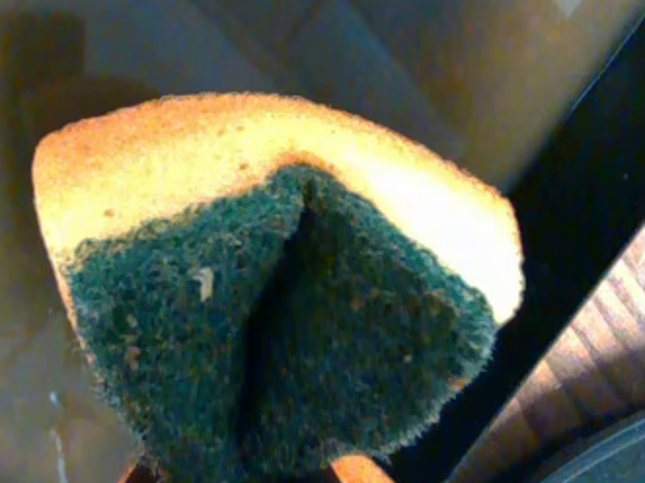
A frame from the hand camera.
Q: Check whether pixel column 505, row 47 lies at a greater depth than the sponge seen at column 273, row 322. Yes or no?
A: Yes.
Q: Any idea how far pixel column 51, row 55 is from the sponge seen at column 273, row 322 in cm? Tell me briefly.
A: ~9.1 cm
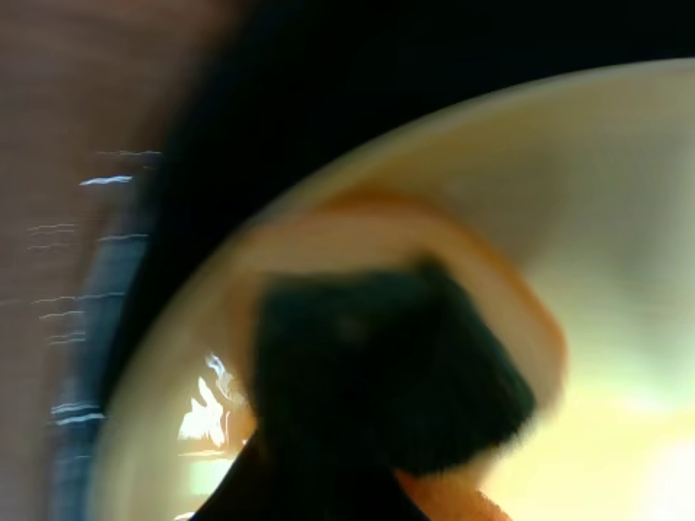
Q: Any idea how far pixel column 32, row 439 is from pixel column 125, row 336 in cm? Tell me briefly.
A: ~3.9 cm
